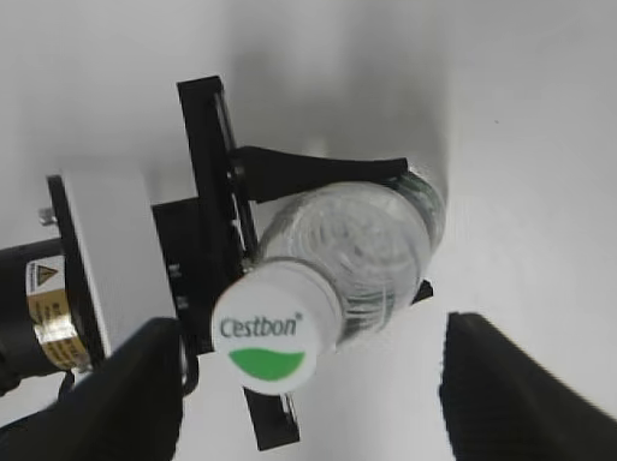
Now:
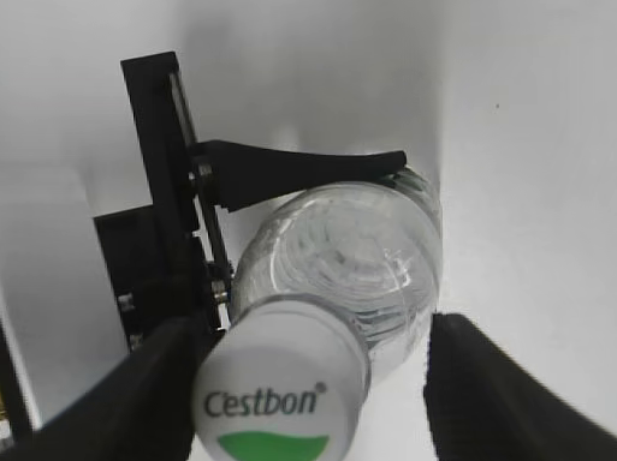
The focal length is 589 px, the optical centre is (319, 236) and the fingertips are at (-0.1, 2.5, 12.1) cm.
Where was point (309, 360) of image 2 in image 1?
[291, 298]
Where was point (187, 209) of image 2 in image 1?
[225, 202]
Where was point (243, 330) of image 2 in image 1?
[249, 278]
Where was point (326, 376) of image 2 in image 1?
[302, 309]
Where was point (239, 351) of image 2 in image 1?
[245, 290]
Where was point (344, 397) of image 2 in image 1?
[317, 326]
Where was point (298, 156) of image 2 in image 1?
[314, 160]
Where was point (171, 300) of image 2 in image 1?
[209, 273]
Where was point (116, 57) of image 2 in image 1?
[173, 75]
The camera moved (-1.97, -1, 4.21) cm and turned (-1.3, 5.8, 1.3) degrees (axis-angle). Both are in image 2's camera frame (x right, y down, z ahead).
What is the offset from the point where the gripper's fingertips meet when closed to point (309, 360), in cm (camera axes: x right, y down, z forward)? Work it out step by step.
In image 1: (291, 298)
Lens distortion: small
Without the rotation = (291, 298) rotated by (1.3, -5.8, -1.3) degrees = (232, 286)
Shift in x = 232 - 309 = -77 px
Pixels from centre = 232 - 319 = -87 px
Depth = (focal length * move right - pixels from centre * move ahead) / shift = (589 * (-1.97) - (-87) * 4.21) / (-77) = (-1160.33 - (-366.27)) / (-77) = -794.06 / (-77) = 10.3 cm
Right of the camera = (x - centre x) * depth / focal length = (309 - 319) * 10.3 / 589 = -0.2 cm
Down from the camera = (y - centre y) * depth / focal length = (360 - 236) * 10.3 / 589 = 2.2 cm
Offset = (right, down, depth) - fingertips = (-0.2, 2.2, 10.3) - (-0.1, 2.5, 12.1) = (-0.1, -0.3, -1.8) cm
Between the fingers? maybe
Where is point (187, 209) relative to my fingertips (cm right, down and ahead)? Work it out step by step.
In image 1: (225, 202)
Lens distortion: small
Without the rotation = (225, 202) rotated by (1.3, -5.8, -1.3) degrees = (162, 191)
Shift in x = 162 - 187 = -25 px
Pixels from centre = 162 - 319 = -157 px
Depth = (focal length * move right - pixels from centre * move ahead) / shift = (589 * (-1.97) - (-157) * 4.21) / (-25) = (-1160.33 - (-660.97)) / (-25) = -499.36 / (-25) = 20.0 cm
Right of the camera = (x - centre x) * depth / focal length = (187 - 319) * 20.0 / 589 = -4.5 cm
Down from the camera = (y - centre y) * depth / focal length = (209 - 236) * 20.0 / 589 = -0.9 cm
Offset = (right, down, depth) - fingertips = (-4.5, -0.9, 20.0) - (-0.1, 2.5, 12.1) = (-4.4, -3.4, 7.9) cm
Between the fingers? no
